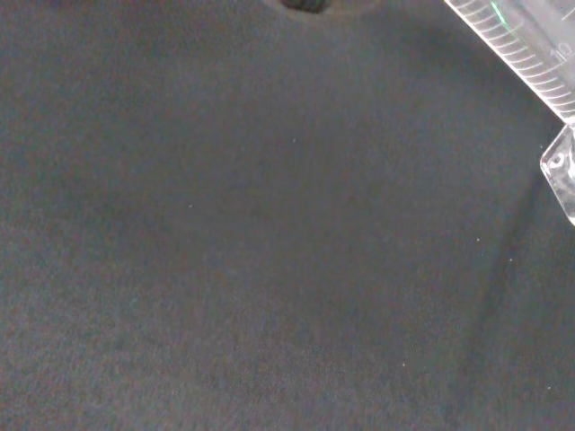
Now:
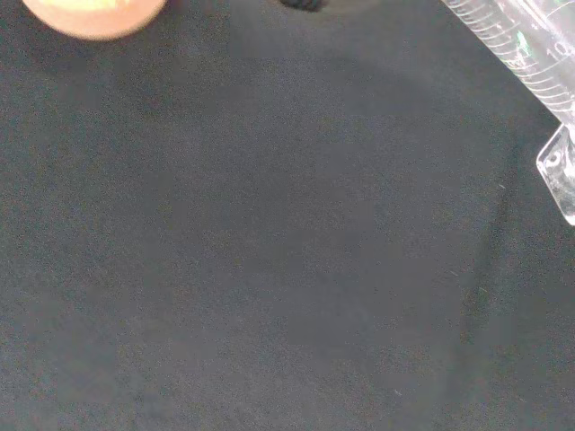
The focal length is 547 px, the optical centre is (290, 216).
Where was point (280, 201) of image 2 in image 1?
[283, 146]
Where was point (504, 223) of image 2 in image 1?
[536, 185]
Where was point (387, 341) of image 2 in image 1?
[393, 306]
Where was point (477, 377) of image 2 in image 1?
[494, 354]
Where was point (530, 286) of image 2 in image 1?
[562, 258]
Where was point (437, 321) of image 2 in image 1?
[452, 289]
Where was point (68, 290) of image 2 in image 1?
[52, 224]
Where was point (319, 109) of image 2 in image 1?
[332, 50]
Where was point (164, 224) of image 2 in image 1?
[157, 162]
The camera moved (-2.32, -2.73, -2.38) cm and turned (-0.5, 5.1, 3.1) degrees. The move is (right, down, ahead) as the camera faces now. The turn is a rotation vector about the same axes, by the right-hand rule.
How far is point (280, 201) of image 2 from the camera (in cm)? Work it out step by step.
In image 1: (283, 146)
Lens distortion: small
Corrected for the turn = (283, 146) rotated by (0.5, -5.1, -3.1) degrees = (230, 143)
Disparity in y = 143 − 201 = -58 px
Pixels from centre = 143 − 216 = -73 px
Depth = (focal length × move down − pixels from centre × move ahead) ÷ disparity = (547 × (-2.73) − (-73) × (-2.38)) ÷ (-58) = (-1493.31 − 173.74) ÷ (-58) = -1667.05 ÷ (-58) = 28.7 cm
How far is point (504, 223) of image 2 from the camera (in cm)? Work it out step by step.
In image 1: (536, 185)
Lens distortion: small
Corrected for the turn = (536, 185) rotated by (0.5, -5.1, -3.1) degrees = (478, 170)
Disparity in y = 170 − 223 = -53 px
Pixels from centre = 170 − 216 = -46 px
Depth = (focal length × move down − pixels from centre × move ahead) ÷ disparity = (547 × (-2.73) − (-46) × (-2.38)) ÷ (-53) = (-1493.31 − 109.48) ÷ (-53) = -1602.79 ÷ (-53) = 30.2 cm
